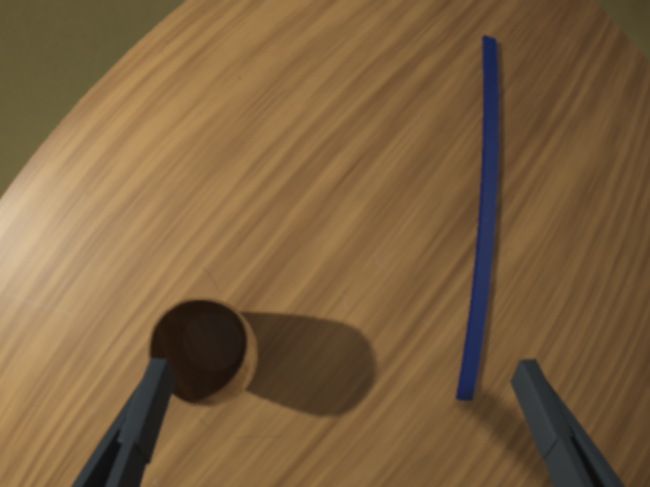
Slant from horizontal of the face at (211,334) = 0 deg
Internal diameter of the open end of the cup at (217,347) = 4.7 centimeters
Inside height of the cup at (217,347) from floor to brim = 4.2 centimeters
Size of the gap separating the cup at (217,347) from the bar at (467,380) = 12.6 centimeters
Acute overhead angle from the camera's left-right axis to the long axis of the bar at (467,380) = 82 deg
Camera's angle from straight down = 11 deg
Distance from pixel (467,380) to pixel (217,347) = 14.8 centimeters
